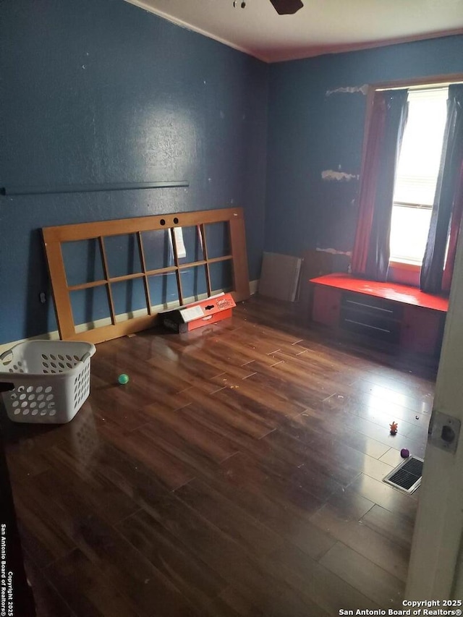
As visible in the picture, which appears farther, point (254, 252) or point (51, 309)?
point (254, 252)

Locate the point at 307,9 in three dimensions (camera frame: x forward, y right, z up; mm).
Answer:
(2996, 514, 2017)

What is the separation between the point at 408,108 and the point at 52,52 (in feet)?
8.72

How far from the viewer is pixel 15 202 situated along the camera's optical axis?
9.58 feet

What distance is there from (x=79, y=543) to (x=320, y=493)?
0.99m

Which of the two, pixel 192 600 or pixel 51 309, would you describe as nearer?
pixel 192 600

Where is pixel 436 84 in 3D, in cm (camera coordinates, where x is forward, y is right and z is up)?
(337, 155, 169)

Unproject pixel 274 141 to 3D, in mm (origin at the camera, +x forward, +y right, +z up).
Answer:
(4562, 441, 1713)

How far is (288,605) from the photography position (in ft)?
4.69

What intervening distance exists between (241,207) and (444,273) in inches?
78.4

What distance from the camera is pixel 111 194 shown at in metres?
3.40

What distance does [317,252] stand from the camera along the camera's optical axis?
14.4ft

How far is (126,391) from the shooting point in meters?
2.72

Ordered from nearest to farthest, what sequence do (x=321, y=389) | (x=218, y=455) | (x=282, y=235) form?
1. (x=218, y=455)
2. (x=321, y=389)
3. (x=282, y=235)

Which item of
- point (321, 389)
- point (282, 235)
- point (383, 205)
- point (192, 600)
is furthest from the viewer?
point (282, 235)

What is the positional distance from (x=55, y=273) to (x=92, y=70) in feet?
4.71

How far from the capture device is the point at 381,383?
2928 millimetres

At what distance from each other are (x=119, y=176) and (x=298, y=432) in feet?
7.60

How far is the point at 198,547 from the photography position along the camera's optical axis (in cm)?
163

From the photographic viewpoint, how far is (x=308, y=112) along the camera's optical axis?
4223 mm

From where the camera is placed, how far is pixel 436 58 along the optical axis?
3.34 m

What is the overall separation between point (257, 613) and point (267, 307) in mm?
3151

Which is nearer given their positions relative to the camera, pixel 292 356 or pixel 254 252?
pixel 292 356
